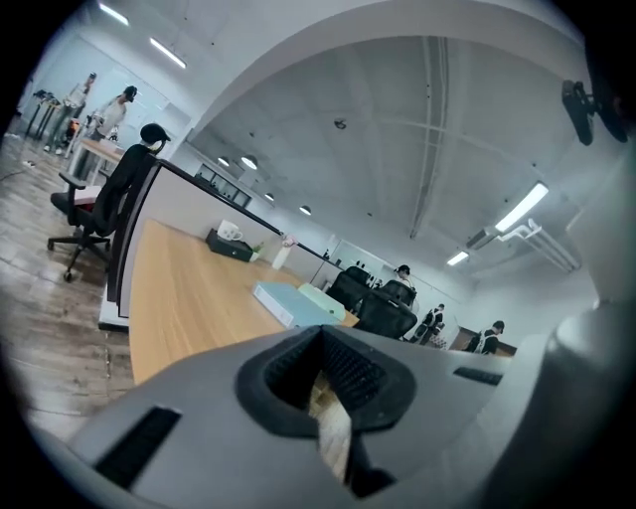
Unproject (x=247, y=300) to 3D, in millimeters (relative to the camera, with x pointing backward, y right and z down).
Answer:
(-477, -245, 164)

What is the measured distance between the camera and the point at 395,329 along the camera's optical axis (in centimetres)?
113.3

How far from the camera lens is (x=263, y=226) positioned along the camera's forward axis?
0.98 m

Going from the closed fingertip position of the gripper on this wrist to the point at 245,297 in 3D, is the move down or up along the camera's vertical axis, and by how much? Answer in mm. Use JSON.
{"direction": "down", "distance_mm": 103}

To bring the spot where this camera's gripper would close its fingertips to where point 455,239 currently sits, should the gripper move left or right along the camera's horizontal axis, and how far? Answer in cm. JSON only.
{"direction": "right", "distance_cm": 389.1}

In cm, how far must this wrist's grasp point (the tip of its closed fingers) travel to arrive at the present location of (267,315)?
42.6

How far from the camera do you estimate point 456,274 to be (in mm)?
3900

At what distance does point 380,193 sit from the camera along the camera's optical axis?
3942 millimetres

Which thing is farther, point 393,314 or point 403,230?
point 403,230

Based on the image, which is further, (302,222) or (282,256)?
(302,222)

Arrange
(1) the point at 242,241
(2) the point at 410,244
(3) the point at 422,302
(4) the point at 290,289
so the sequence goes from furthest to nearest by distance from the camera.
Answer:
1. (2) the point at 410,244
2. (3) the point at 422,302
3. (1) the point at 242,241
4. (4) the point at 290,289

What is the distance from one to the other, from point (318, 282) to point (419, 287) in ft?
12.64

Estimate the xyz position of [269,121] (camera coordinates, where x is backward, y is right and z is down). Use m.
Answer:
(-3.056, -1.279, -3.429)

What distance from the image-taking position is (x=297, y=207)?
5770 mm

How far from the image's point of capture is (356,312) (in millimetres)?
1693

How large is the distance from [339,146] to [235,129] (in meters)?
3.47

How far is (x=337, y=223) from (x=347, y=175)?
177.4 centimetres

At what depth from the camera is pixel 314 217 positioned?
5618mm

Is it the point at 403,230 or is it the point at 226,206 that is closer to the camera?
the point at 226,206

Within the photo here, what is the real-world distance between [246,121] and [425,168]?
4.63 meters

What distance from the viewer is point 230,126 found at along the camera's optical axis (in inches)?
136.52

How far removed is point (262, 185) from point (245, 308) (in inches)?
252.47

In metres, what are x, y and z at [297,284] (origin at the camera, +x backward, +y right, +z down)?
(-1.044, -0.151, 0.225)

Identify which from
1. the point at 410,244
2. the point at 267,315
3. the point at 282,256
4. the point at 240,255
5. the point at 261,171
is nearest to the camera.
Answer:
the point at 267,315

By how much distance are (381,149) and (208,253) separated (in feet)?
11.31

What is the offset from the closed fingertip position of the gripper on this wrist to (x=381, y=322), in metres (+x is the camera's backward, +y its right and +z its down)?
(-1.101, 0.546, 0.566)

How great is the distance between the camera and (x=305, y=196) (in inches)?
231.68
